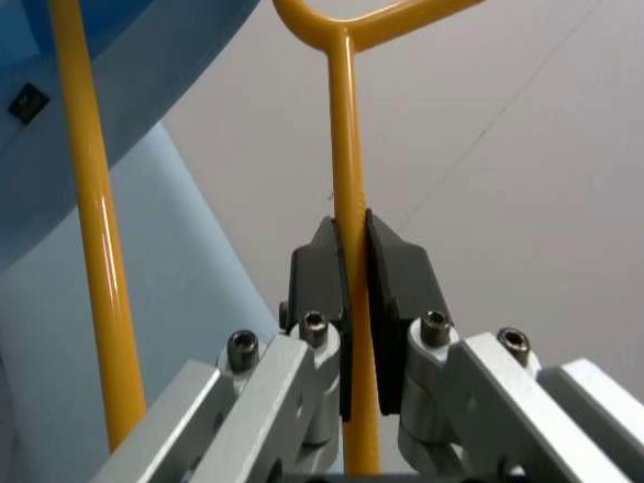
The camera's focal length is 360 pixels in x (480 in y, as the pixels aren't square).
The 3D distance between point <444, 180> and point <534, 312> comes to 232 millimeters.
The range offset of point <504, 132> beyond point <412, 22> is 540 millimeters.
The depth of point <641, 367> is 549 millimeters.
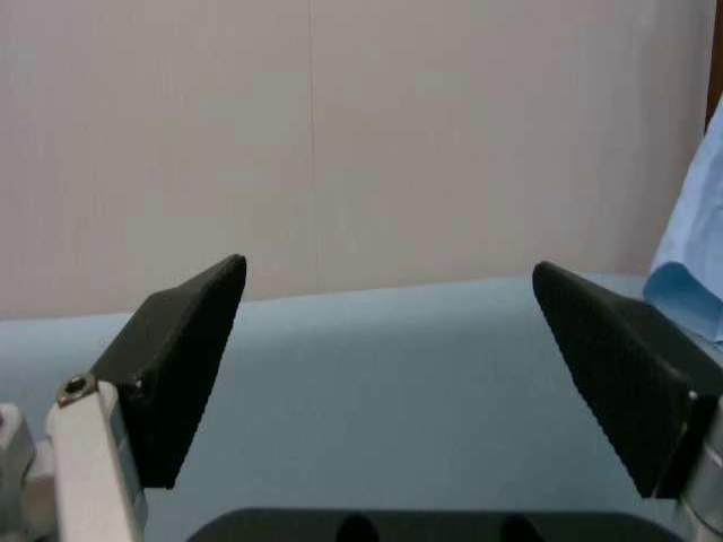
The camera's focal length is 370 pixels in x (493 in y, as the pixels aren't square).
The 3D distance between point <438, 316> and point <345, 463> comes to 227 millimeters.
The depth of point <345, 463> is 567 millimeters.
